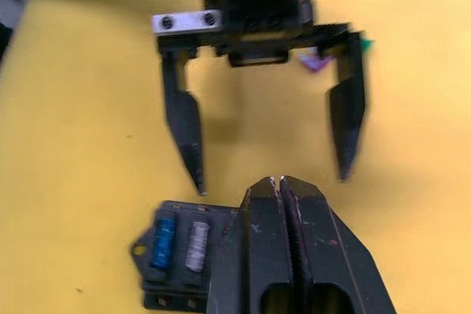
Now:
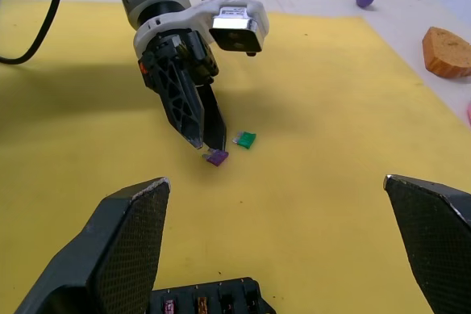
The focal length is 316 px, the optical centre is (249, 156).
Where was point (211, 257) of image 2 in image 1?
hidden
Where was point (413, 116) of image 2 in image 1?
out of view
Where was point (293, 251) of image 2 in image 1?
[392, 200]
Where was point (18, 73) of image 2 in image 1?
out of view
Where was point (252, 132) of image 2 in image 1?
[366, 38]
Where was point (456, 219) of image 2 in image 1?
on the gripper
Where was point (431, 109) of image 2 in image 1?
out of view
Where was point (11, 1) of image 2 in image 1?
out of view
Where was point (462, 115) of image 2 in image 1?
out of view
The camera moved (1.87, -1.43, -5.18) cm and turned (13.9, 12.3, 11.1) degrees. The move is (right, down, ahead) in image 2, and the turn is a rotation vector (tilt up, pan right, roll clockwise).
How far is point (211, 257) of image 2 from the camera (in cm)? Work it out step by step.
In image 1: hidden, so can't triangulate
Depth by eye: about 22.7 cm
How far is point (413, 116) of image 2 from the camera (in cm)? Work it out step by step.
In image 1: out of view, so can't triangulate
Depth by eye: about 40.6 cm
